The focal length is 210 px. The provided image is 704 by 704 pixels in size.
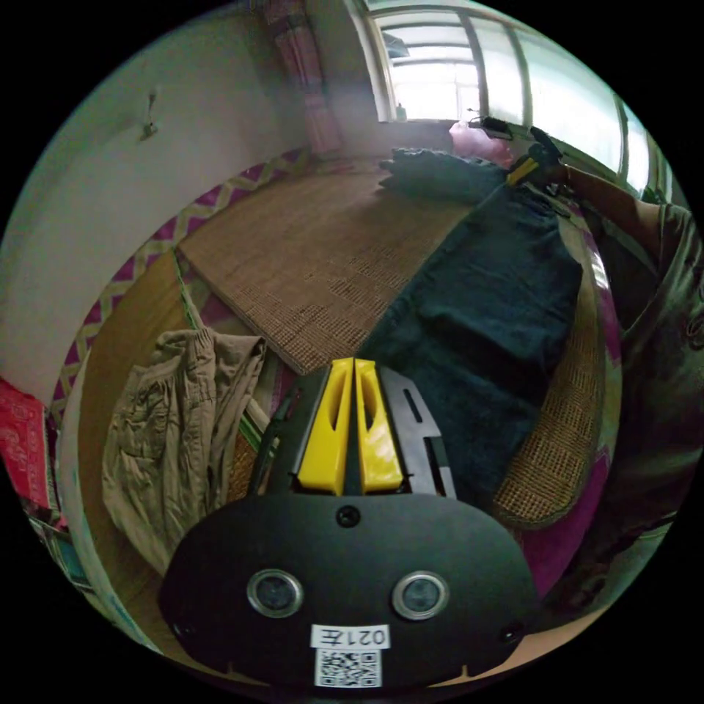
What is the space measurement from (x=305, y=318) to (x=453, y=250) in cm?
35.4

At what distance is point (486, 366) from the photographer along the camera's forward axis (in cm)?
26.8

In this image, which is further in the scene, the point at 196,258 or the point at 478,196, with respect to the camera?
the point at 196,258

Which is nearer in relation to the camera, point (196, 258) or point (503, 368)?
point (503, 368)

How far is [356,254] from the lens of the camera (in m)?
0.468

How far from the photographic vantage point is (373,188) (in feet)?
2.307

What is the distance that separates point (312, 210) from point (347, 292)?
550mm

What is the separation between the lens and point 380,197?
640mm

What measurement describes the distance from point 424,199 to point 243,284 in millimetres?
659

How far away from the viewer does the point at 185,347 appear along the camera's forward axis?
0.327 metres

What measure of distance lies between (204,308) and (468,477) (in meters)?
0.727

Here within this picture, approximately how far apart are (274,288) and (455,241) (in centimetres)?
44.4

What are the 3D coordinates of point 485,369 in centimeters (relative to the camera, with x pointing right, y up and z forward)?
(18.4, -1.8, 26.6)

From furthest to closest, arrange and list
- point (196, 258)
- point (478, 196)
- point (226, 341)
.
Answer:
point (196, 258)
point (478, 196)
point (226, 341)

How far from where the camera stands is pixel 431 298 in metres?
0.346

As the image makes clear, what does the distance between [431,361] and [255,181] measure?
198.3 centimetres

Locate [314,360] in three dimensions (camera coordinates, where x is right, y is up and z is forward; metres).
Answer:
(-0.071, -0.005, 0.336)

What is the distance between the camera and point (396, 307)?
1.134 ft

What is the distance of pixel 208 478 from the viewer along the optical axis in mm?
236

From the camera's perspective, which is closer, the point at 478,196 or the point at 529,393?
the point at 529,393

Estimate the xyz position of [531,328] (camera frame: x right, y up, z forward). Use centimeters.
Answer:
(28.4, 4.7, 26.9)

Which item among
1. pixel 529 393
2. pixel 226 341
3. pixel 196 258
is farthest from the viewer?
pixel 196 258

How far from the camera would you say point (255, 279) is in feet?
1.640
